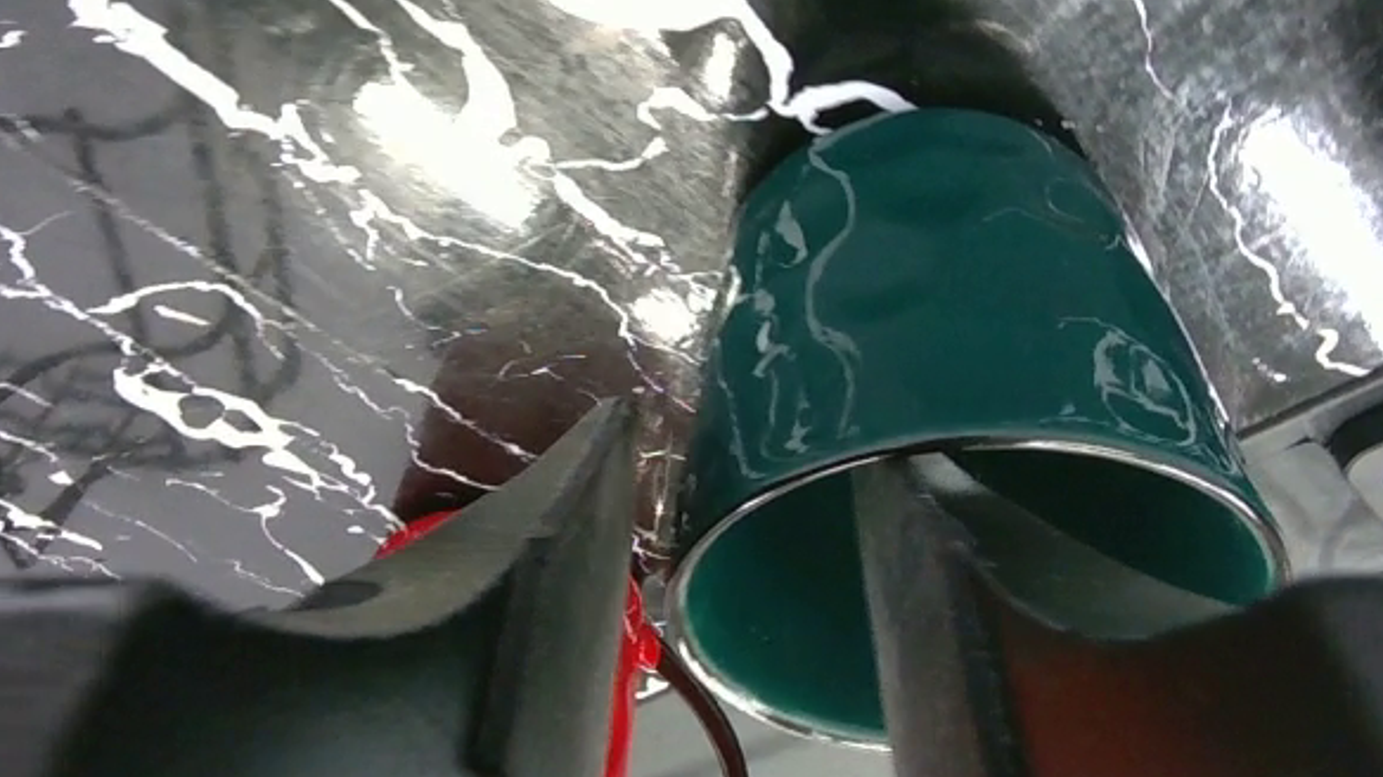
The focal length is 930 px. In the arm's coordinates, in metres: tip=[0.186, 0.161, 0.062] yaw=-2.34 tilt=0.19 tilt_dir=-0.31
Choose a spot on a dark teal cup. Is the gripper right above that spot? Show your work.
Dark teal cup: pixel (943, 292)
Where the gripper would land: (744, 424)
Error right in the image ≈ 0.029 m
Error up in the image ≈ 0.028 m
Image right, in the arm's axes = (cos(yaw), sin(yaw)) = (cos(-2.34), sin(-2.34)) = (-0.696, -0.718)
Image up, in the arm's axes = (-sin(yaw), cos(yaw)) = (0.718, -0.696)
Move = error right * image right + error up * image up = 0.029 * (-0.696, -0.718) + 0.028 * (0.718, -0.696) = (0.000, -0.040) m
Target = tip + move = (0.186, 0.161) + (0.000, -0.040) = (0.186, 0.121) m
Length of the move = sqrt(0.000^2 + (-0.040)^2) = 0.040 m
Lined up (within 0.02 m)? 0.040 >= 0.02, so no
